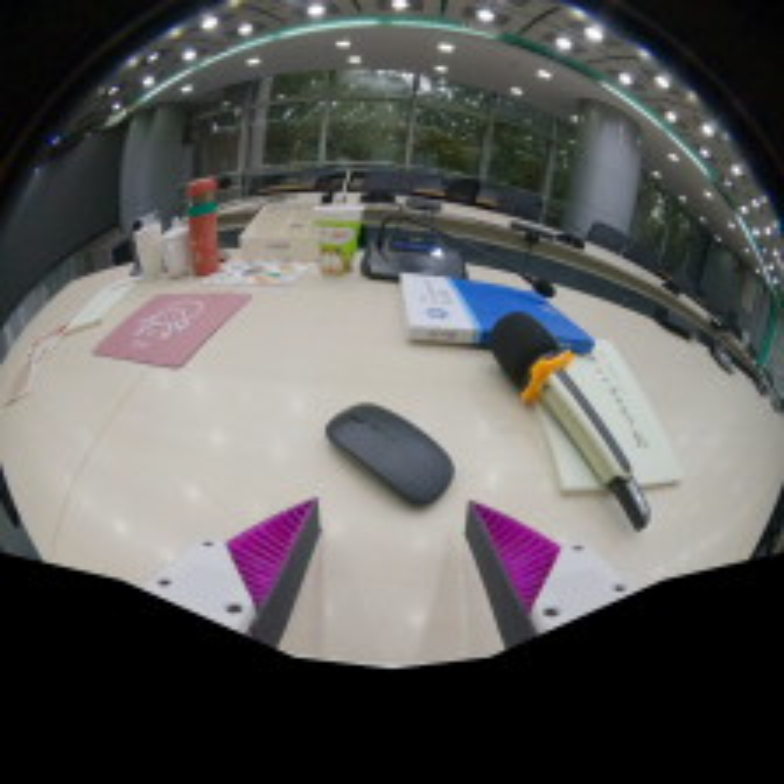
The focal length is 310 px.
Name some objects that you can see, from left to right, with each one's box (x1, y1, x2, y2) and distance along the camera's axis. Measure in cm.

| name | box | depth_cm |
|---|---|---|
| pink mouse pad | [94, 294, 252, 368] | 36.7 |
| white bottle | [161, 217, 192, 280] | 50.1 |
| red bottle | [186, 178, 220, 276] | 49.0 |
| beige box | [242, 203, 318, 262] | 60.1 |
| green and white carton | [315, 206, 364, 276] | 46.0 |
| black computer mouse | [326, 402, 455, 504] | 23.5 |
| black chair | [360, 168, 410, 203] | 217.0 |
| blue and white book | [399, 273, 595, 354] | 41.4 |
| black chair | [410, 172, 444, 200] | 383.0 |
| black chair | [444, 178, 480, 206] | 230.6 |
| microphone with black foam | [490, 312, 651, 532] | 29.7 |
| black chair | [497, 186, 542, 224] | 243.8 |
| paper card | [536, 340, 682, 494] | 36.0 |
| black chair | [584, 220, 626, 256] | 245.8 |

